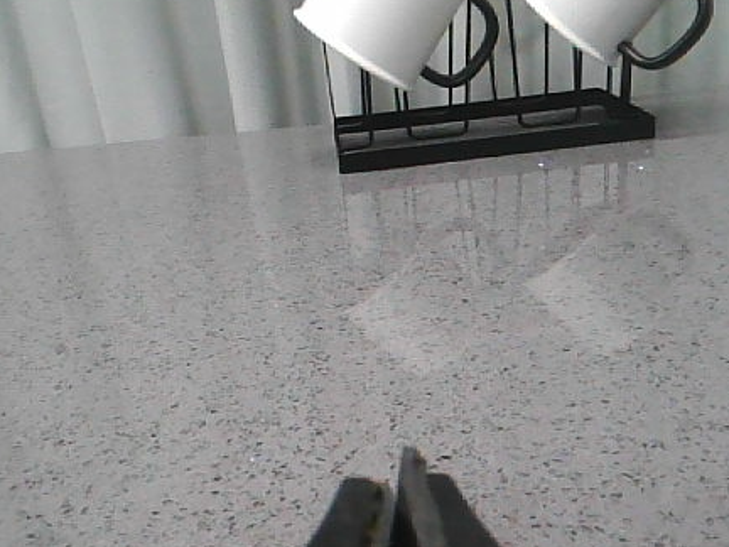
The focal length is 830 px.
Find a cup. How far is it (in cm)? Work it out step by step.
Location: (598, 9)
Opposite edges: (547, 21), (709, 21)
Apparent span = 709 - 547 = 162 px
Physical span ≈ 10.0 cm
Distance from the camera = focal length × physical span / apparent span = 830 × 10.0 / 162 = 51.2 cm
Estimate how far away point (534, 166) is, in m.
0.552
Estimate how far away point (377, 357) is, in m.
0.330
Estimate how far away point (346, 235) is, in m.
0.466
